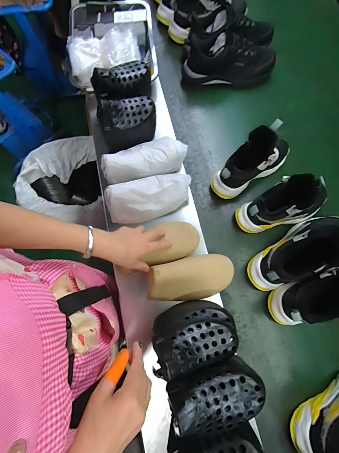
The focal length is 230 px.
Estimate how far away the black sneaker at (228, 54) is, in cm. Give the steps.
Edges: (183, 61), (275, 62)
Real size across the view ≈ 28.6 cm
Size in the image = √((275 − 183)² + (62 − 61)²) = 92 px
Distance = focal length × real size ÷ size in the image = 230 × 28.6 ÷ 92 = 71.5 cm
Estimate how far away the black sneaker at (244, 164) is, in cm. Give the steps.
Edges: (282, 122), (213, 192)
Real size across the view ≈ 25.5 cm
Size in the image = √((282 − 213)² + (192 − 122)²) = 98 px
Distance = focal length × real size ÷ size in the image = 230 × 25.5 ÷ 98 = 59.8 cm
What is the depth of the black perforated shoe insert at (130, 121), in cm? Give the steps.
Edges: (98, 121), (156, 121)
Real size across the view ≈ 15.1 cm
Size in the image = 156 − 98 = 58 px
Distance = focal length × real size ÷ size in the image = 230 × 15.1 ÷ 58 = 59.9 cm
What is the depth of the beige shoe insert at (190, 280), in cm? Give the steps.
Edges: (148, 284), (234, 272)
Real size across the view ≈ 19.5 cm
Size in the image = √((234 − 148)² + (284 − 272)²) = 87 px
Distance = focal length × real size ÷ size in the image = 230 × 19.5 ÷ 87 = 51.6 cm
